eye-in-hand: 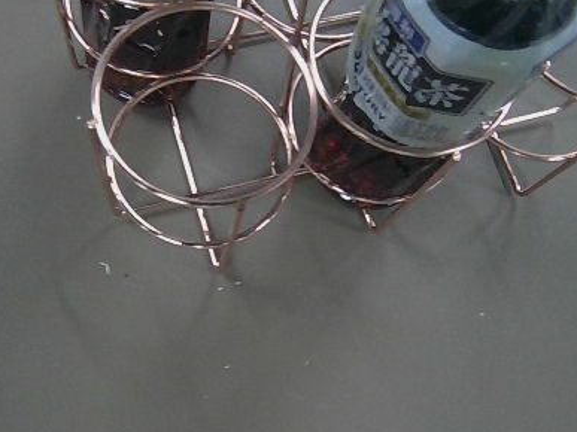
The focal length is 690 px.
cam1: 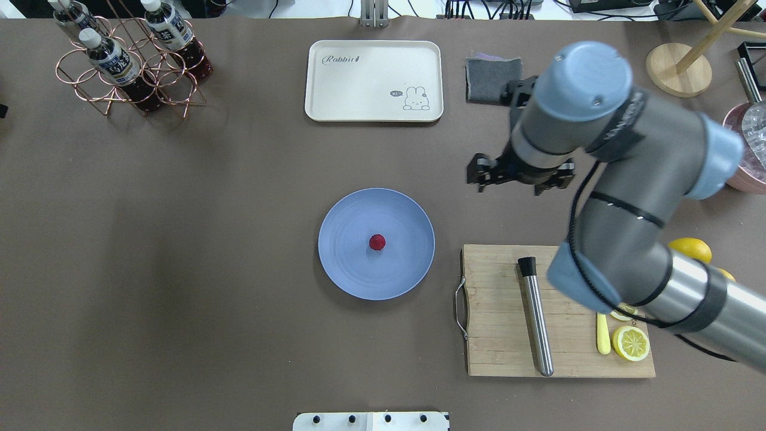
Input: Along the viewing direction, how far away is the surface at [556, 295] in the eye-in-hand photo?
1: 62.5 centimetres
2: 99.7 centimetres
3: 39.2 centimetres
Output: 3
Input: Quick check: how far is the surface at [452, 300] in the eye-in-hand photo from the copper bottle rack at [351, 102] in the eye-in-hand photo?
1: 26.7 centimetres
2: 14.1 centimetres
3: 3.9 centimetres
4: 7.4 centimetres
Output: 2
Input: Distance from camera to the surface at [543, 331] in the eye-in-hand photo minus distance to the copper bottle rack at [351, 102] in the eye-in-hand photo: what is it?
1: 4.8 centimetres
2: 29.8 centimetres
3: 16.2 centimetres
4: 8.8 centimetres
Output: 4
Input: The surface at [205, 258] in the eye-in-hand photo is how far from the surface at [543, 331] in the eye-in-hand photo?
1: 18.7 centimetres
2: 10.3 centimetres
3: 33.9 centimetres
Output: 1
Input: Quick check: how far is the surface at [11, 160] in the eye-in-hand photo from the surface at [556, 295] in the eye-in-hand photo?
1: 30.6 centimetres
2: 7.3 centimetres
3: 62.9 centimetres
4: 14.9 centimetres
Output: 1
